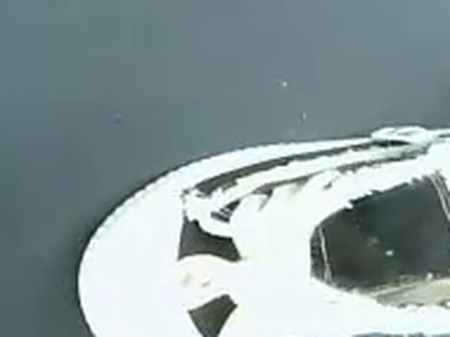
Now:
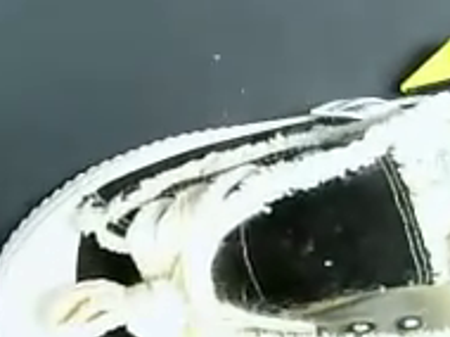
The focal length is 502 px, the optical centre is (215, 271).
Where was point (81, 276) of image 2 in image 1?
[184, 255]
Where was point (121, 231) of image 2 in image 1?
[225, 218]
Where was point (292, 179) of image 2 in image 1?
[372, 182]
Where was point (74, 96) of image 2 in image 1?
[160, 106]
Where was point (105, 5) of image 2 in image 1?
[189, 29]
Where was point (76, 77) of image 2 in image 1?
[163, 89]
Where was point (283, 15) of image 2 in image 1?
[337, 52]
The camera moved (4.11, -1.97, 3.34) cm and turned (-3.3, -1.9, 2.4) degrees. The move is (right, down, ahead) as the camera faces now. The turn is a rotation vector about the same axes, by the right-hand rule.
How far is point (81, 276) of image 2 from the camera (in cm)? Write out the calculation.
Match in image 1: (184, 255)
Lens distortion: small
Without the rotation = (184, 255) rotated by (3.3, 1.9, -2.4) degrees = (199, 227)
Disparity in x = 199 − 81 = 118 px
Pixels from centre = 199 − 215 = -16 px
Depth = (focal length × move right − pixels from centre × move ahead) ÷ disparity = (502 × 4.11 − (-16) × 3.34) ÷ 118 = (2063.22 − (-53.44)) ÷ 118 = 2116.66 ÷ 118 = 17.9 cm
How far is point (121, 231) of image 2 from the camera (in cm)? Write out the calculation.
Match in image 1: (225, 218)
Lens distortion: small
Without the rotation = (225, 218) rotated by (3.3, 1.9, -2.4) degrees = (239, 188)
Disparity in x = 239 − 121 = 118 px
Pixels from centre = 239 − 215 = 24 px
Depth = (focal length × move right − pixels from centre × move ahead) ÷ disparity = (502 × 4.11 − 24 × 3.34) ÷ 118 = (2063.22 − 80.16) ÷ 118 = 1983.06 ÷ 118 = 16.8 cm
